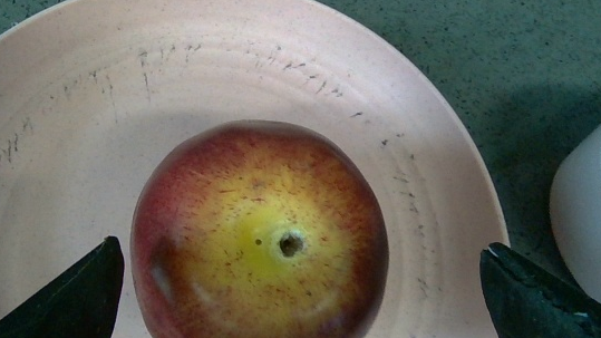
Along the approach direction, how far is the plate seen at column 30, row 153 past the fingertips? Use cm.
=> 8.1 cm.
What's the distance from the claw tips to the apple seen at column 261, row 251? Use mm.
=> 10 mm.
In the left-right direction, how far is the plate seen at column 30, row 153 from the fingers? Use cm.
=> 10.1 cm left.
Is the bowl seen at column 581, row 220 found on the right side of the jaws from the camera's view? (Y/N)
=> Y.
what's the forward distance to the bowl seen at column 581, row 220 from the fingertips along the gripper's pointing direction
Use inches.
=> 2.7 in.
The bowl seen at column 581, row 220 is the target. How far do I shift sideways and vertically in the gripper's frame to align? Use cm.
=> 12.5 cm right, then 4.2 cm down.
